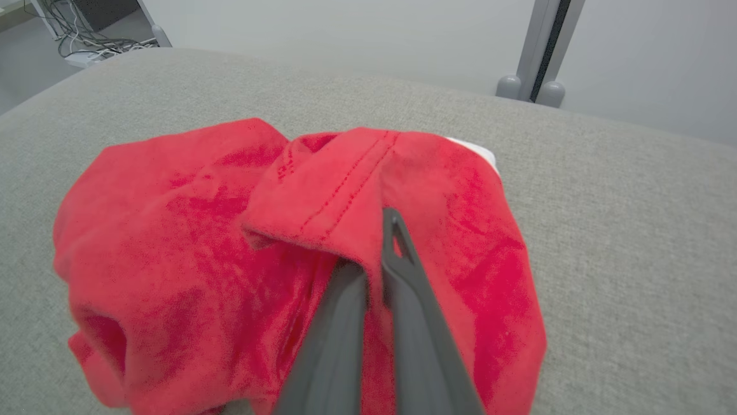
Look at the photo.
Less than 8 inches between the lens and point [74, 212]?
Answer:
yes
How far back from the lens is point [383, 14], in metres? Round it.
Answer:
0.54 metres from the camera.
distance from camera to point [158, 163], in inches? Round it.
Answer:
It's about 5 inches away.
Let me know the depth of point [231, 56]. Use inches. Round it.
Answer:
Depth: 16 inches.
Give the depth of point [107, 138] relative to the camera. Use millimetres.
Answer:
It's 289 millimetres away.
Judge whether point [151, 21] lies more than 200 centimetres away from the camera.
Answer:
no
